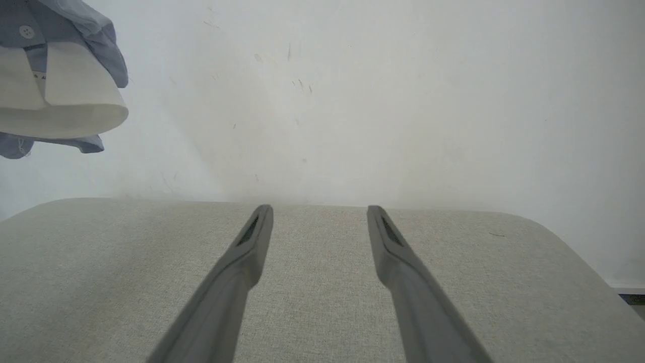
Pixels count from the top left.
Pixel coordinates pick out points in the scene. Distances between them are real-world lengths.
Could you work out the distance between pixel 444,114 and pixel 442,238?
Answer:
Measured point to point, pixel 444,114 and pixel 442,238 are 242 millimetres apart.
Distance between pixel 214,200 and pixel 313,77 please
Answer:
A straight line from pixel 214,200 to pixel 313,77 would be 412 millimetres long.
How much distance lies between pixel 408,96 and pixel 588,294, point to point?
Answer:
The actual distance between pixel 408,96 and pixel 588,294 is close to 375 millimetres.
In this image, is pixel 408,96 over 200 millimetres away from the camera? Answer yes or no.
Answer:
Yes.
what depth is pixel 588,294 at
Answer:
The estimated depth of pixel 588,294 from the camera is 267 millimetres.
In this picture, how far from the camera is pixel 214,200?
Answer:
In camera coordinates, pixel 214,200 has a depth of 660 millimetres.
